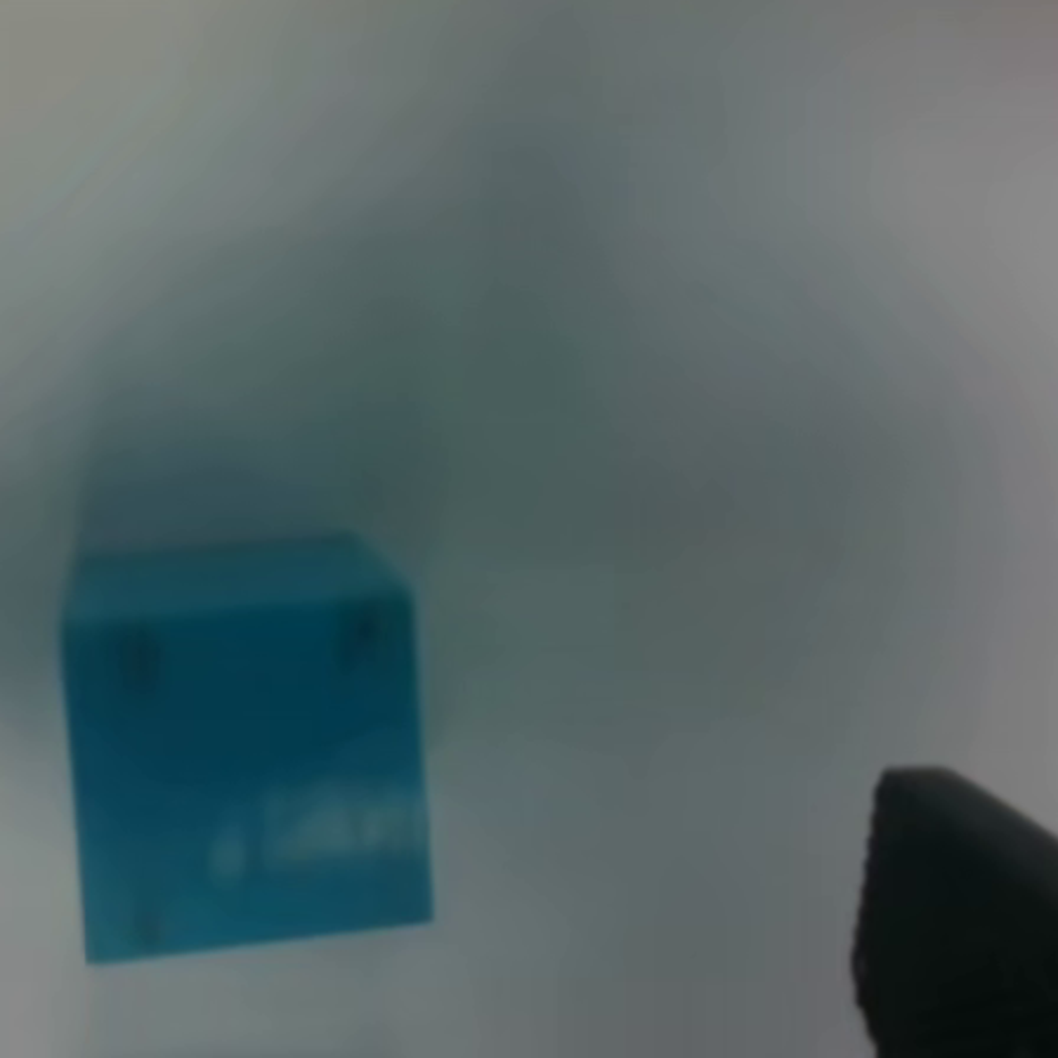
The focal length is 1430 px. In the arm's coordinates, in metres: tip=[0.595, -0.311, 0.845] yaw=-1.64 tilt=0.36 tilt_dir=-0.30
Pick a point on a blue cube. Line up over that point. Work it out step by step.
Blue cube: pixel (242, 678)
Where the gripper would land: (297, 744)
Offset right in the image: about -0.006 m
Offset up in the image: about 0.008 m
Image right, in the arm's axes = (cos(yaw), sin(yaw)) = (cos(-1.64), sin(-1.64)) = (-0.069, -0.998)
Image up, in the arm's axes = (-sin(yaw), cos(yaw)) = (0.998, -0.069)
Move = offset right * image right + offset up * image up = -0.006 * (-0.069, -0.998) + 0.008 * (0.998, -0.069) = (0.008, 0.005) m
Goal = tip + move = (0.595, -0.311) + (0.008, 0.005) = (0.603, -0.306) m
Length of the move = sqrt(0.008^2 + 0.005^2) = 0.009 m
Lined up before the move (within 0.02 m)? 0.009 < 0.02, so yes
